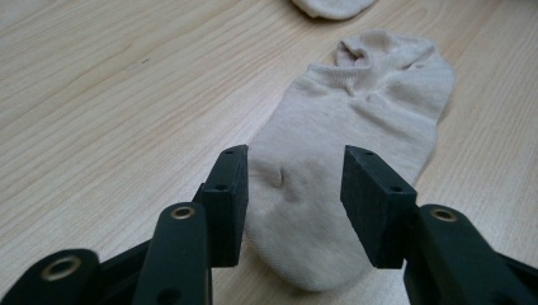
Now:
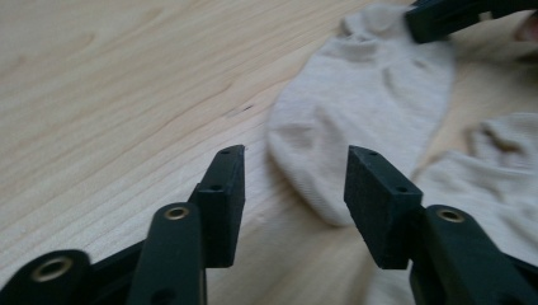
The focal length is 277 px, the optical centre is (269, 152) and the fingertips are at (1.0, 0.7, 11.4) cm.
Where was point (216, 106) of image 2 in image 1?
[116, 62]
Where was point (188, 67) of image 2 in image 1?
[90, 36]
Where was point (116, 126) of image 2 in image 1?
[22, 90]
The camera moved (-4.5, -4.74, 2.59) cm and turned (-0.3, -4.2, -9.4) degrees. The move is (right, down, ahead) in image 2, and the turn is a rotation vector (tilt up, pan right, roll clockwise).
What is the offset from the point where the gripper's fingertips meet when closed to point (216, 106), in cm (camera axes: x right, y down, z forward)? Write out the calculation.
Same point in image 1: (116, 62)
Lens distortion: small
Corrected for the turn = (116, 62) rotated by (0.3, 4.2, 9.4) degrees = (157, 42)
Disparity in y = 42 - 106 = -64 px
Pixels from centre = 42 - 152 = -110 px
Depth = (focal length × move down - pixels from centre × move ahead) / disparity = (277 × (-4.74) - (-110) × 2.59) / (-64) = (-1312.98 - (-284.9)) / (-64) = -1028.08 / (-64) = 16.1 cm
Right of the camera = (x - centre x) × depth / focal length = (216 - 269) × 16.1 / 277 = -3.1 cm
Down from the camera = (y - centre y) × depth / focal length = (106 - 152) × 16.1 / 277 = -2.7 cm
Offset = (right, down, depth) - fingertips = (-3.1, -2.7, 16.1) - (1.0, 0.7, 11.4) = (-4.1, -3.4, 4.7) cm
Is that point where the fingertips would close? no
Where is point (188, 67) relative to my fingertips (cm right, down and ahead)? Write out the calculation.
Same point in image 1: (90, 36)
Lens distortion: small
Corrected for the turn = (90, 36) rotated by (0.3, 4.2, 9.4) degrees = (137, 14)
Disparity in y = 14 - 67 = -53 px
Pixels from centre = 14 - 152 = -138 px
Depth = (focal length × move down - pixels from centre × move ahead) / disparity = (277 × (-4.74) - (-138) × 2.59) / (-53) = (-1312.98 - (-357.42)) / (-53) = -955.56 / (-53) = 18.0 cm
Right of the camera = (x - centre x) × depth / focal length = (188 - 269) × 18.0 / 277 = -5.3 cm
Down from the camera = (y - centre y) × depth / focal length = (67 - 152) × 18.0 / 277 = -5.5 cm
Offset = (right, down, depth) - fingertips = (-5.3, -5.5, 18.0) - (1.0, 0.7, 11.4) = (-6.3, -6.2, 6.6) cm
Is that point where the fingertips would close? no
